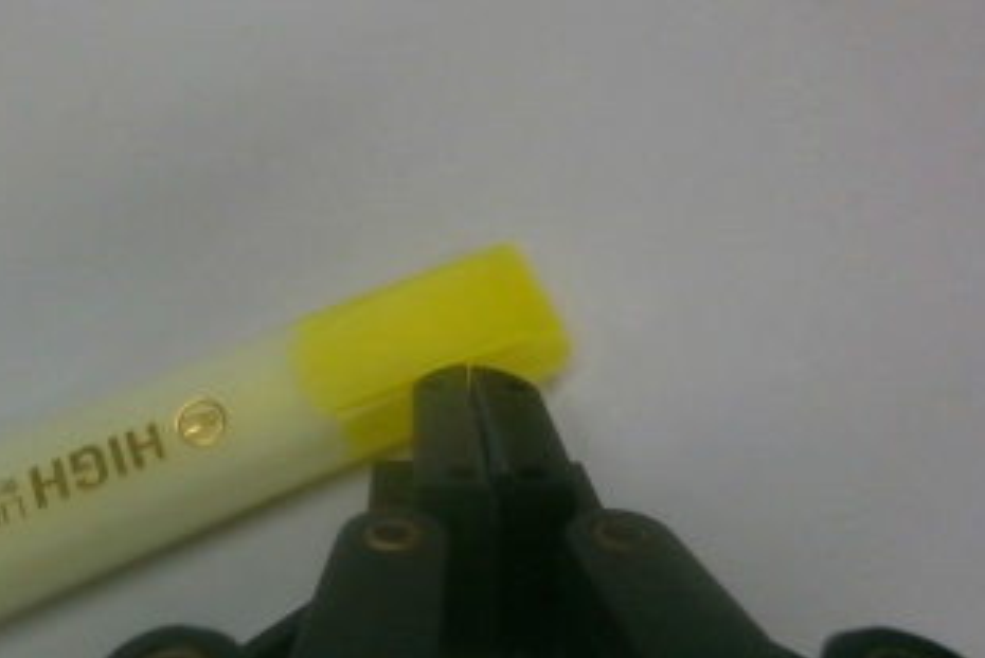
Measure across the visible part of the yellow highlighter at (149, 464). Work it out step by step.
Real span ≈ 2.4 cm
Opposite edges: (118, 392), (182, 537)
Span in the image = √((182 − 118)² + (537 − 392)²) = 158 px
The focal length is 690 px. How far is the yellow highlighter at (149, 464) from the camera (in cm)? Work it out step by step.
Distance = focal length × real span ÷ span in the image = 690 × 2.4 ÷ 158 = 10.5 cm
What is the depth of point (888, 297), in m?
0.12
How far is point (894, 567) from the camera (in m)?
0.10
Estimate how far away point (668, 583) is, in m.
0.06
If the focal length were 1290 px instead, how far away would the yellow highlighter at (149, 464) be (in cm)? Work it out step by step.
Distance = focal length × real span ÷ span in the image = 1290 × 2.4 ÷ 158 = 19.6 cm
